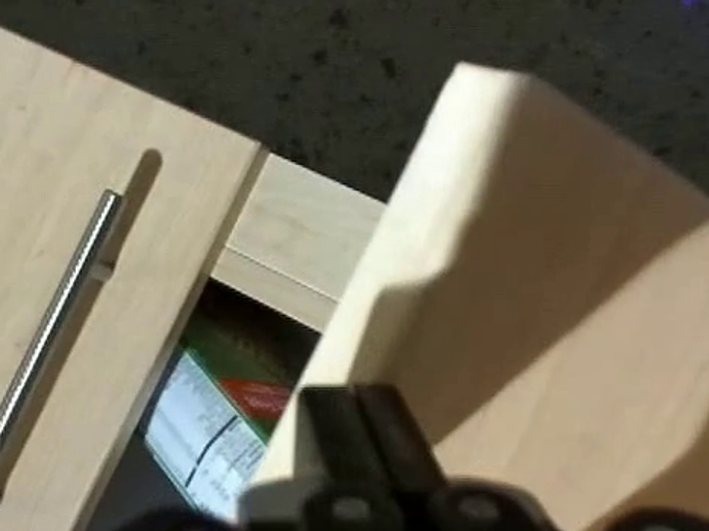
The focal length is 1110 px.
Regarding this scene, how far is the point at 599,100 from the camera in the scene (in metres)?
0.808

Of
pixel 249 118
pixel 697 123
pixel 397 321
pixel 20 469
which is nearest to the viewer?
pixel 397 321

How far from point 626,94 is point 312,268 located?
0.356 m

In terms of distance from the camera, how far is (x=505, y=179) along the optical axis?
0.176 metres

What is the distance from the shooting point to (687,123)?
792 millimetres

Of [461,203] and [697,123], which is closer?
[461,203]

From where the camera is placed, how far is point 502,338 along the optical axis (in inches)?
7.06

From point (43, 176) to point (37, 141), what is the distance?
1.8cm

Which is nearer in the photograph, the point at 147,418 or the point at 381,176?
the point at 147,418

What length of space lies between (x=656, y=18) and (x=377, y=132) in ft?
0.641

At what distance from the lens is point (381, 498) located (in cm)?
13.1

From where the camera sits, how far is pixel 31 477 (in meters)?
0.522

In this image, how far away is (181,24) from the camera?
891mm

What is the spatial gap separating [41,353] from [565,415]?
37.7 centimetres

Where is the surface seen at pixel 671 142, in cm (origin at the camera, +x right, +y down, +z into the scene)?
(20.2, -7.9, 79.2)

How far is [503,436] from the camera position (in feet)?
0.597

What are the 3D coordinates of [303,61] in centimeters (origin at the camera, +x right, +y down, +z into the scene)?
(-4.1, -15.5, 86.3)

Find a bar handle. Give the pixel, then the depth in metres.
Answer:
(23, 381), 0.514 metres
